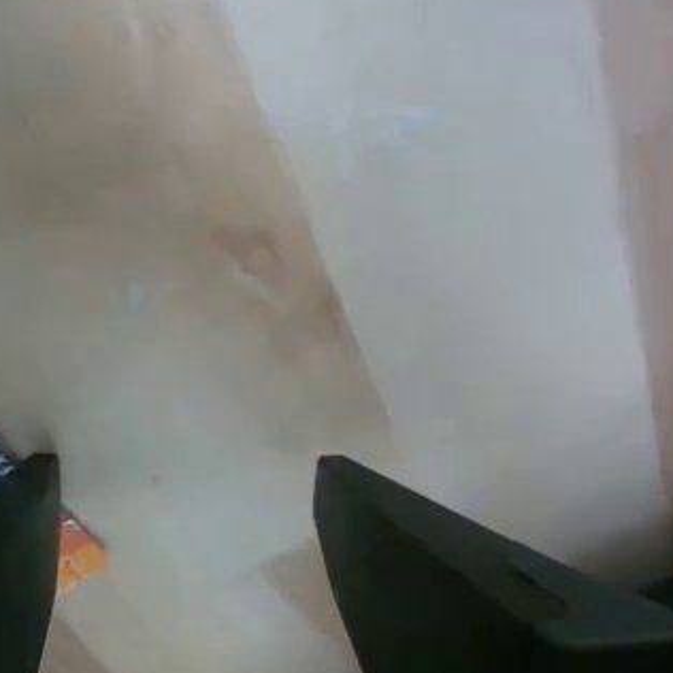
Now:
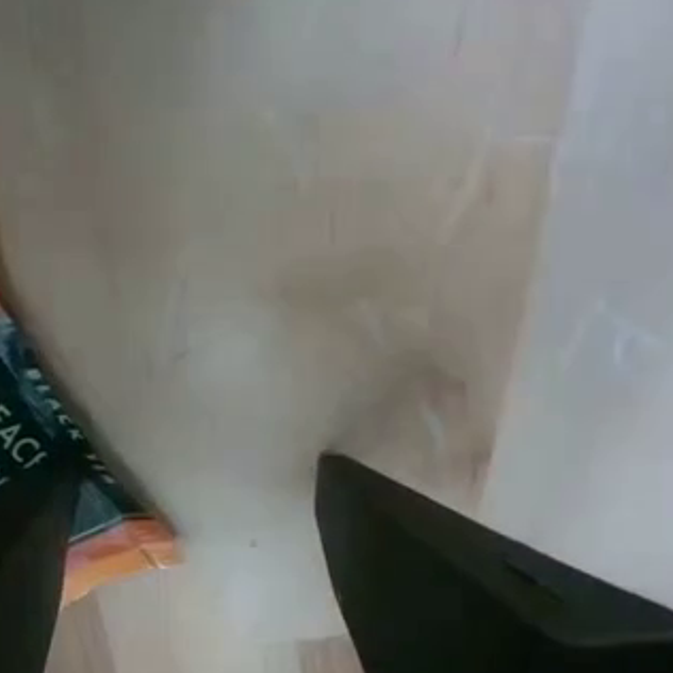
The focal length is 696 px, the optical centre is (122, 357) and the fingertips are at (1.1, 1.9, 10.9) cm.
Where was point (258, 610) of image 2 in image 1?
[205, 549]
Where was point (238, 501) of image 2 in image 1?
[124, 432]
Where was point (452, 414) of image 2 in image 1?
[267, 267]
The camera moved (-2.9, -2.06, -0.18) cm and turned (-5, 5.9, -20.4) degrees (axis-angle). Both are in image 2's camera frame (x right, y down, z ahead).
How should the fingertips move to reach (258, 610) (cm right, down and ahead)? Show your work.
Same point in image 1: (205, 549)
Lens distortion: small
With the camera's turn undone = (205, 549) rotated by (5, -5.9, 20.4) degrees = (74, 490)
Parallax in x = 74 − 258 = -184 px
Pixels from centre = 74 − 122 = -48 px
Depth = (focal length × move right − pixels from centre × move ahead) / parallax = (696 × (-2.9) − (-48) × (-0.18)) / (-184) = (-2018.4 − 8.64) / (-184) = -2027.04 / (-184) = 11.0 cm
Right of the camera = (x − centre x) × depth / focal length = (258 − 122) × 11.0 / 696 = 2.1 cm
Down from the camera = (y − centre y) × depth / focal length = (610 − 357) × 11.0 / 696 = 4.0 cm
Offset = (right, down, depth) − fingertips = (2.1, 4.0, 11.0) − (1.1, 1.9, 10.9) = (1.0, 2.1, 0.1) cm
Between the fingers? no
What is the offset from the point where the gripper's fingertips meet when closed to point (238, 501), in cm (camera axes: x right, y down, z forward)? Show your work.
Same point in image 1: (124, 432)
Lens distortion: small
With the camera's turn undone = (124, 432) rotated by (5, -5.9, 20.4) degrees = (38, 356)
Parallax in x = 38 − 238 = -200 px
Pixels from centre = 38 − 122 = -84 px
Depth = (focal length × move right − pixels from centre × move ahead) / parallax = (696 × (-2.9) − (-84) × (-0.18)) / (-200) = (-2018.4 − 15.12) / (-200) = -2033.52 / (-200) = 10.2 cm
Right of the camera = (x − centre x) × depth / focal length = (238 − 122) × 10.2 / 696 = 1.7 cm
Down from the camera = (y − centre y) × depth / focal length = (501 − 357) × 10.2 / 696 = 2.1 cm
Offset = (right, down, depth) − fingertips = (1.7, 2.1, 10.2) − (1.1, 1.9, 10.9) = (0.6, 0.2, -0.7) cm
Between the fingers? yes
